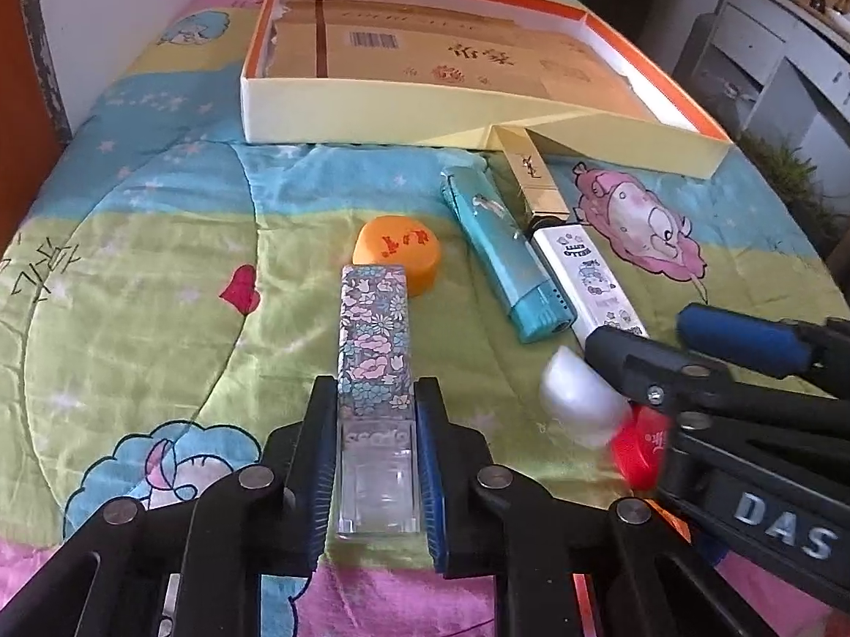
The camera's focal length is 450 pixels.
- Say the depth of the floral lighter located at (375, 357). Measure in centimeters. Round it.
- About 12cm from the camera.
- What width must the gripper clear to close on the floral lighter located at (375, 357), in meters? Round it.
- About 0.02m.
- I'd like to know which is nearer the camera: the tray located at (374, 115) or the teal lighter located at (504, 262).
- The closer one is the teal lighter.
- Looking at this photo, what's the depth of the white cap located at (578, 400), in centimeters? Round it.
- Its depth is about 12cm.
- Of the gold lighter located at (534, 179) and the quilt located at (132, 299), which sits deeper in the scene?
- The gold lighter, I'd say.
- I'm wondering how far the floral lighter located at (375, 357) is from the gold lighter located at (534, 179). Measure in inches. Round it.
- Around 4in, point to point.
